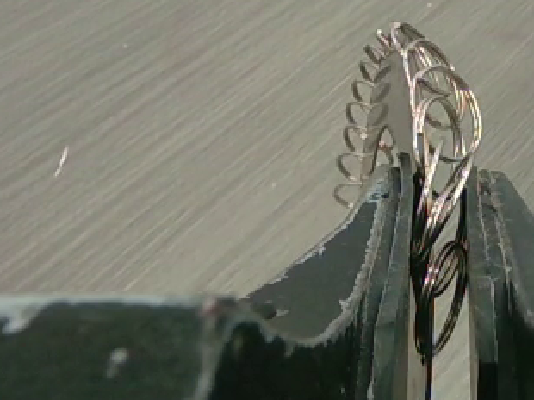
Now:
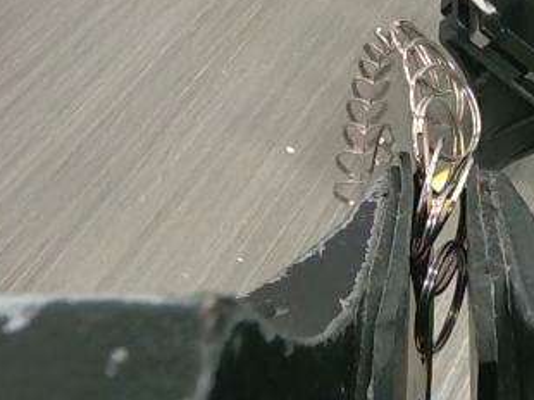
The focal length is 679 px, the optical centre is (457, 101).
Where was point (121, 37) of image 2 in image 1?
[275, 42]
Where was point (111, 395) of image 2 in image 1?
on the gripper
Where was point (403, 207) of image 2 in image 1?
on the gripper
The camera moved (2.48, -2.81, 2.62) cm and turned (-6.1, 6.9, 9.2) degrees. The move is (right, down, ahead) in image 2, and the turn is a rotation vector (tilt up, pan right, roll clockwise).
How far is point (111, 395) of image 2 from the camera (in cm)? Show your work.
Same point in image 1: it moves with the camera, so can't triangulate
Estimated depth ≈ 3.1 cm
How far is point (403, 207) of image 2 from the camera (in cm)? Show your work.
Same point in image 1: it moves with the camera, so can't triangulate
Estimated depth ≈ 11.7 cm
